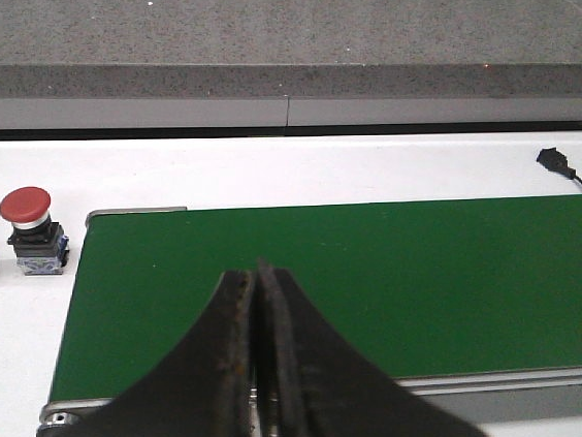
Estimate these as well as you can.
i wonder if the red button is wider than 1.6 cm
(yes/no)
yes

how far is the green conveyor belt @ (439, 287) from the red button @ (23, 205) in real life
Use centimeters. Just the number.
32.1

